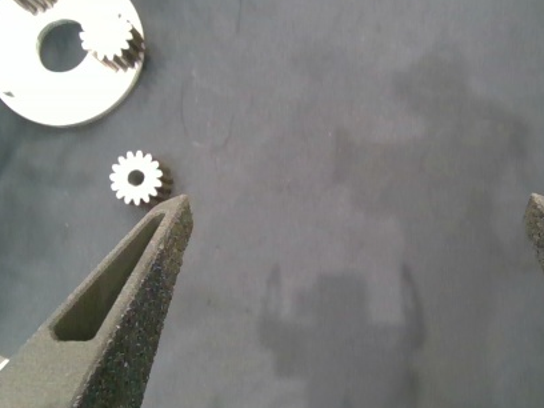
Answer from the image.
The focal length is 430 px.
The physical width of the small gear located at (142,186) comes out to 1.7 in.
